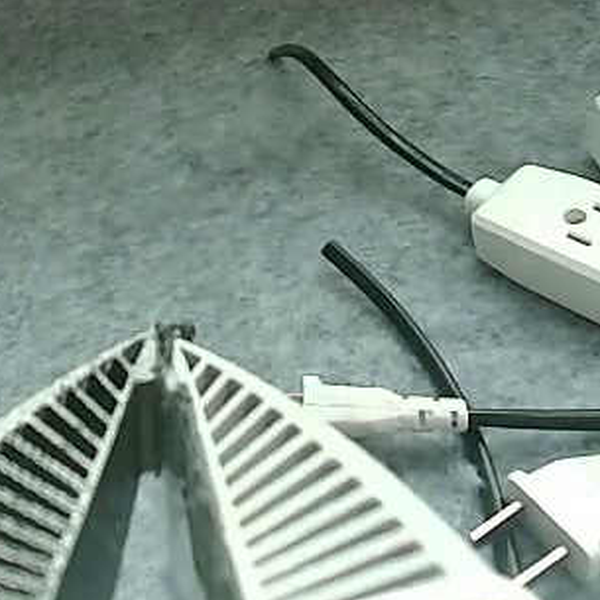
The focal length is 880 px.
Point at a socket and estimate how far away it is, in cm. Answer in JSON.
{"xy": [577, 246], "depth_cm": 22.4}
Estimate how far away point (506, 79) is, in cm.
30.9
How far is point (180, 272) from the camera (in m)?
0.280
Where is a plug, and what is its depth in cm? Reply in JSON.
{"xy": [577, 502], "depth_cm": 18.6}
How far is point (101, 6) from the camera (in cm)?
42.1
